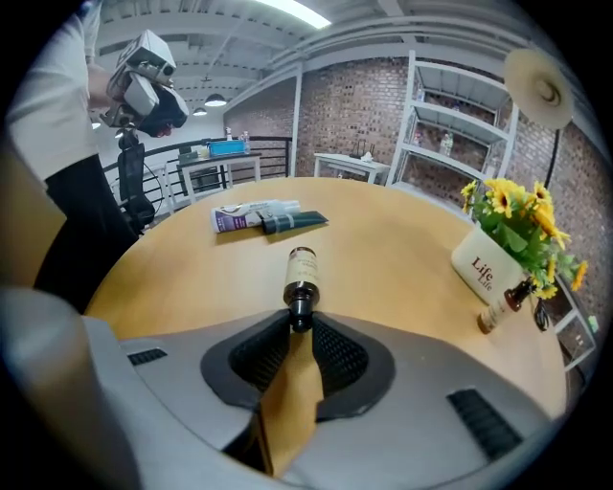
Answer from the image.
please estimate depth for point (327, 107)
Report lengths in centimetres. About 201.2 cm.
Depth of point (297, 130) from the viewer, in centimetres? About 257.7 cm.
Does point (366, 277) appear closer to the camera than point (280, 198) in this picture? Yep.
